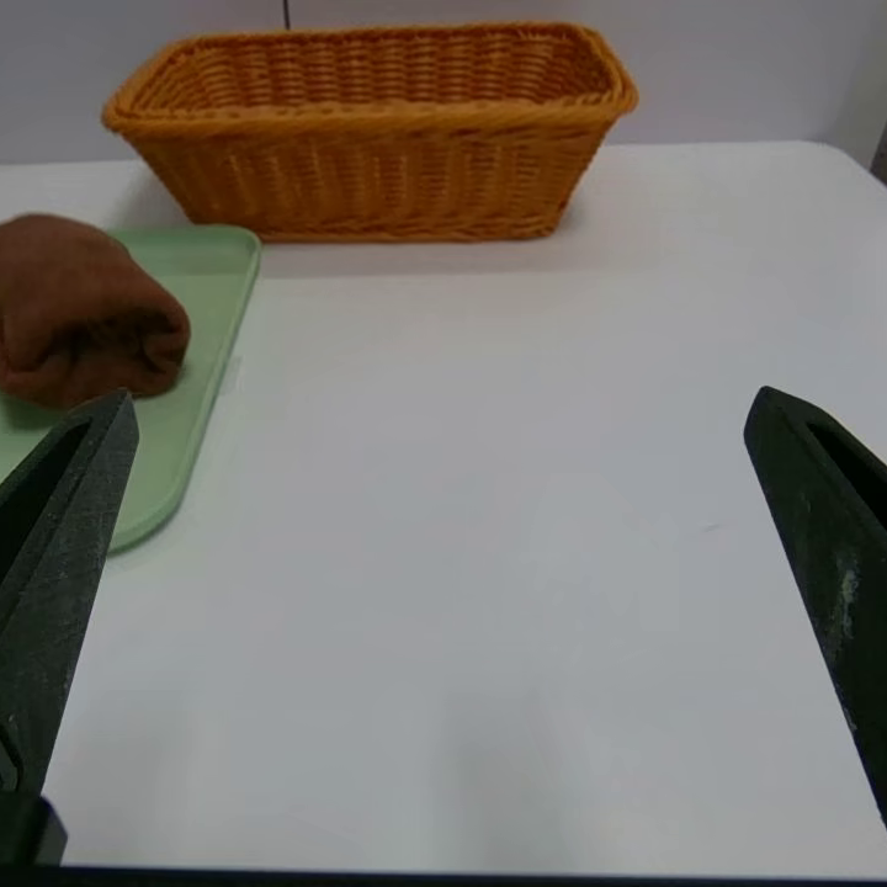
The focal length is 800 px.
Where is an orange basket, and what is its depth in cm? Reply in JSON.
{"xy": [366, 133], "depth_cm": 41.8}
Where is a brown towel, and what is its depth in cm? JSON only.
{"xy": [75, 318], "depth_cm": 32.3}
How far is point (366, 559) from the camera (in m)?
0.289
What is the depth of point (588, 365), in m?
0.379
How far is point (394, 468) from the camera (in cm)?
32.7
